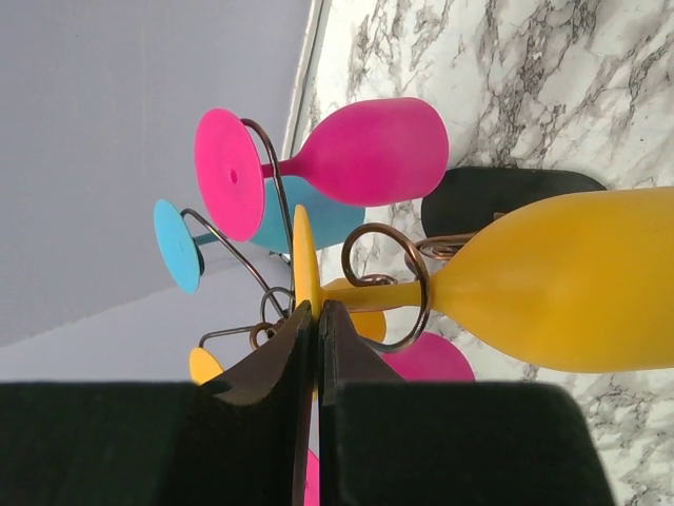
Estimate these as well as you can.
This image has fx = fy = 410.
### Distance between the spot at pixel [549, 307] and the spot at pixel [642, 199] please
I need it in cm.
approx. 6.1 centimetres

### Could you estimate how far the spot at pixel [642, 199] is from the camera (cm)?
approx. 16.2 centimetres

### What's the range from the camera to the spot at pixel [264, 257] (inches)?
approx. 34.0 inches

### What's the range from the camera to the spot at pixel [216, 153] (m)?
approx. 0.244 metres

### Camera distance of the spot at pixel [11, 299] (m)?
approx. 0.547 metres

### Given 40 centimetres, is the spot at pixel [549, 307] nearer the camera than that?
yes

